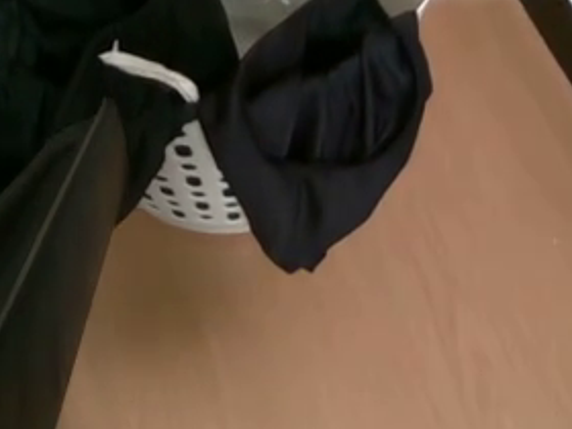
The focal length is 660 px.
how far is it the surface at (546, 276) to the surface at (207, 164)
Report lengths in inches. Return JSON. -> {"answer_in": 17.9}
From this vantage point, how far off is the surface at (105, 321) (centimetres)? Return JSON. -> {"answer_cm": 78.2}
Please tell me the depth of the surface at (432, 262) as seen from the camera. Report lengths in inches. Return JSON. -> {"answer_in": 32.2}
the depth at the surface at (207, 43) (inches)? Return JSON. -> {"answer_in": 20.7}
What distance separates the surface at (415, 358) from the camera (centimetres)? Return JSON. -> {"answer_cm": 76.7}
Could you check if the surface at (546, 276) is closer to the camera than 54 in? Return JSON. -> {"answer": true}
